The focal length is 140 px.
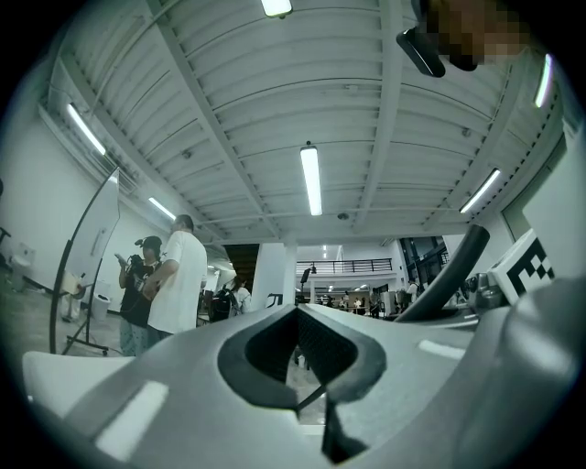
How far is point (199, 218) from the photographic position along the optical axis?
281.2cm

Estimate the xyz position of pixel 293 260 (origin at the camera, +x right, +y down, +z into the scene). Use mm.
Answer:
(-17, 568, 3002)

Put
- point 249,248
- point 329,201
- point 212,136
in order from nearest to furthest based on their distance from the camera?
point 212,136 → point 329,201 → point 249,248

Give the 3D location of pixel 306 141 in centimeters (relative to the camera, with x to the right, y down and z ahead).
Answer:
(14.4, -112.2, 146.8)

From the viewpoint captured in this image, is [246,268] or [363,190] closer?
[363,190]

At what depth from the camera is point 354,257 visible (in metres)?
5.778

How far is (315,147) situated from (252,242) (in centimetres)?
281.7

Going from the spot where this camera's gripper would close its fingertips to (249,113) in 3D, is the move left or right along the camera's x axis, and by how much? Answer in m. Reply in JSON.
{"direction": "left", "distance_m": 0.493}

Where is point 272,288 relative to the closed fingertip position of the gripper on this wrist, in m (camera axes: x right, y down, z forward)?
(-0.562, 1.301, 3.244)

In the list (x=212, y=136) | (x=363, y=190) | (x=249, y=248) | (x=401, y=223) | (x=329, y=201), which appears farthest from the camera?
(x=249, y=248)

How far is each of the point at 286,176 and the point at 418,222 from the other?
3.270 m

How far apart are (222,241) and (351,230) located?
336.5 centimetres

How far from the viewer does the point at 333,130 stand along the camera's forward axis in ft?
4.314

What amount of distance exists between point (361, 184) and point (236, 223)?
278.0 cm

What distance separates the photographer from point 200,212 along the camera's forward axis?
2859mm

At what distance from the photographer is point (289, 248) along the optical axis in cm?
316.2

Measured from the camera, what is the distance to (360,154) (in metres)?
1.535

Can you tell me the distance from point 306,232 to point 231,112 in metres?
2.676

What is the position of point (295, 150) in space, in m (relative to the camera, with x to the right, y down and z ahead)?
(0.014, -1.070, 1.591)

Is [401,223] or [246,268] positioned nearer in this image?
[401,223]

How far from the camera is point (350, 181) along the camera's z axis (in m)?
1.955

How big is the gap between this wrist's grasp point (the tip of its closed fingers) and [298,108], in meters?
1.702

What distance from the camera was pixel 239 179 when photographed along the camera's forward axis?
179.5 centimetres

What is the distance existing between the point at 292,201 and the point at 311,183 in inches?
33.23

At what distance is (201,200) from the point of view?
8.142ft

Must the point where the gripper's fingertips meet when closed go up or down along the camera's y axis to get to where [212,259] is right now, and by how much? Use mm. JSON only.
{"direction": "down", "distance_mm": 752}

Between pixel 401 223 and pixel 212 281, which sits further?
pixel 212 281
